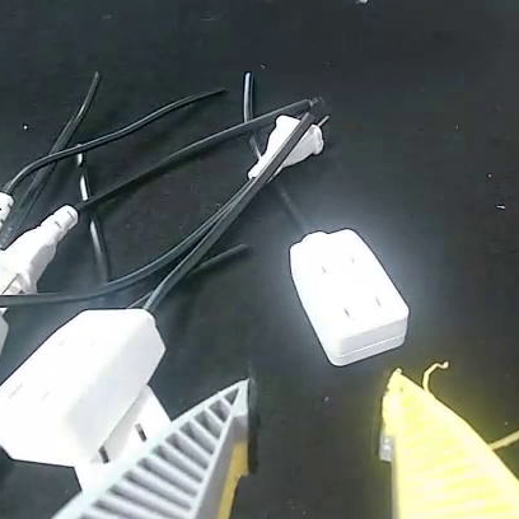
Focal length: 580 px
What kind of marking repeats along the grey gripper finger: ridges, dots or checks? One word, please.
Ridges
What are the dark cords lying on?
A black surface
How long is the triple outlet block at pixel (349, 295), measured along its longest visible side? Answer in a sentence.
Taking its longest dimension, the triple outlet block at pixel (349, 295) measures about 5.3 centimeters.
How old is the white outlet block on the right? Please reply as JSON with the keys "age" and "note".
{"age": null, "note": "The photo doesn't show how old it is, so I can't tell."}
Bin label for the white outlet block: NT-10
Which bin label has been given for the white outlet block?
The white outlet block's bin label is NT-10.
